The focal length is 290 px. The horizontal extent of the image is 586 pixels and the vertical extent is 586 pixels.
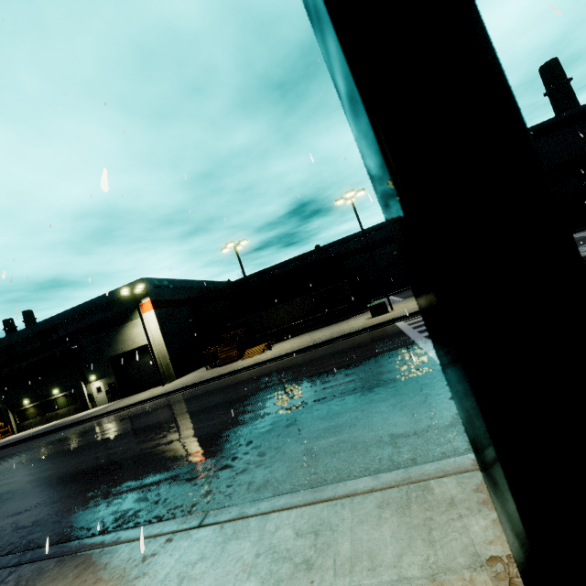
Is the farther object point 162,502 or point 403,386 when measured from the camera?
point 403,386

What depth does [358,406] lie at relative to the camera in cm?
774

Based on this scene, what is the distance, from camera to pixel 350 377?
10.6 meters

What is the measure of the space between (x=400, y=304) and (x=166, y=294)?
24.7 metres

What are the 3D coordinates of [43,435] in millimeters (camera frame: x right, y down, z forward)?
(-21050, 12012, 24719)

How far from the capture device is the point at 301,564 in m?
3.30

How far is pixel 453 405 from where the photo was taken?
6113 mm

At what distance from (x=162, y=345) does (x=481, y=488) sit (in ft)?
99.5

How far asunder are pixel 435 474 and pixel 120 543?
5.22 m

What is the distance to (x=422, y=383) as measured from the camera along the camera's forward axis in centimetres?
780

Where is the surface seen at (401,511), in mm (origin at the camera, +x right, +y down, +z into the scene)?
(1311, 2639, 3541)

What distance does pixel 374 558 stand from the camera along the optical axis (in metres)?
3.06

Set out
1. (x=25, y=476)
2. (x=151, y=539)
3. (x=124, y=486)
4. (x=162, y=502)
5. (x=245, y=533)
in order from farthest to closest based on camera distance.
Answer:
(x=25, y=476)
(x=124, y=486)
(x=162, y=502)
(x=151, y=539)
(x=245, y=533)

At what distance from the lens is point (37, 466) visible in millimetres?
14148

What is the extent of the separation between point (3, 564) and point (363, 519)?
7.07 meters

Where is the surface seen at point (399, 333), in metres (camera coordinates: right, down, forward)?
(5.47, 2.09, 15.02)

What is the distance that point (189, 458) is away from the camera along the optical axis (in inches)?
328

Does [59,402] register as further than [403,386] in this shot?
Yes

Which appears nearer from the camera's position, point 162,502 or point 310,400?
point 162,502

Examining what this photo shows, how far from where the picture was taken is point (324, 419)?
7.69 m

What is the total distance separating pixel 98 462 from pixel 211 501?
27.1 ft

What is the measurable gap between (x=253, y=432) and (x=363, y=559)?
19.5 ft

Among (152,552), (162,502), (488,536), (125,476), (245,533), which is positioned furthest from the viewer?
(125,476)
